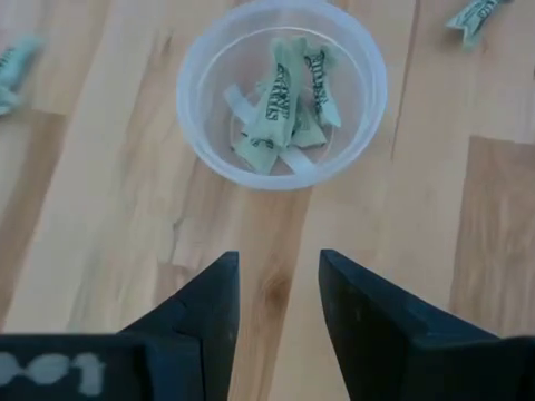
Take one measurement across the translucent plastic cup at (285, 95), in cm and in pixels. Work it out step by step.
Physical size ≈ 10.5 cm
Opposite edges: (177, 95), (386, 95)
Size in the image = 386 − 177 = 209 px
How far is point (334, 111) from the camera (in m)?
0.221
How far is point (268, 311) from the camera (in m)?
0.212
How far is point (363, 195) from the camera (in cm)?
21.9
